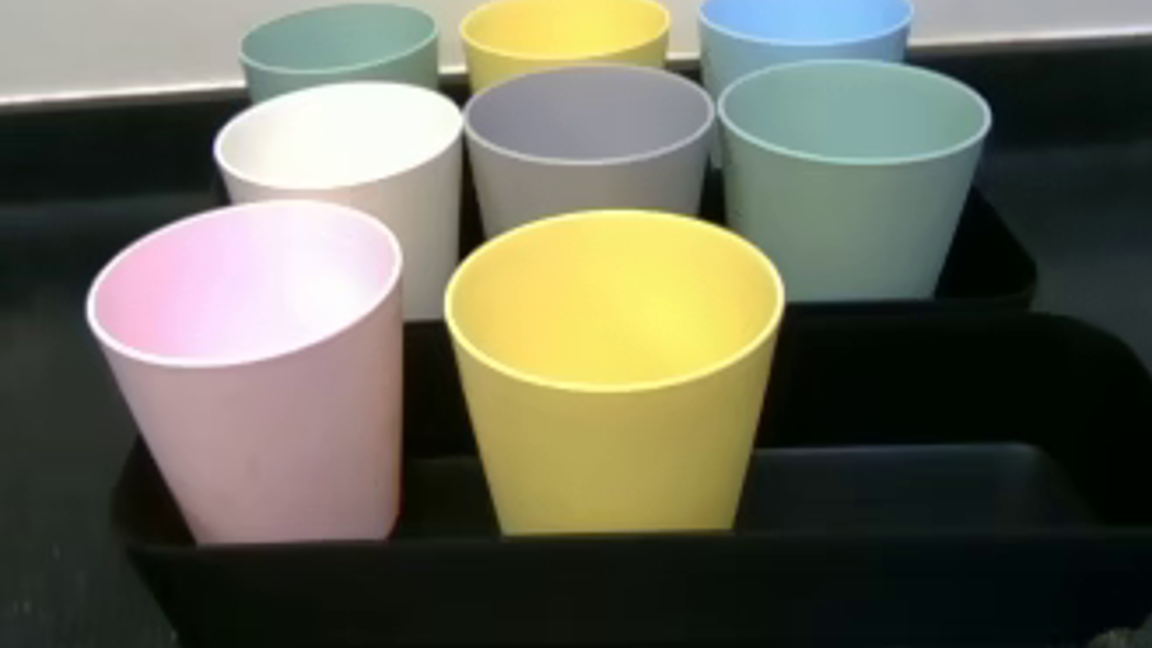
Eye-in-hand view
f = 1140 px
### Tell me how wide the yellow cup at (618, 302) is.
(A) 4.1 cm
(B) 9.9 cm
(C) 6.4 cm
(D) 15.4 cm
C

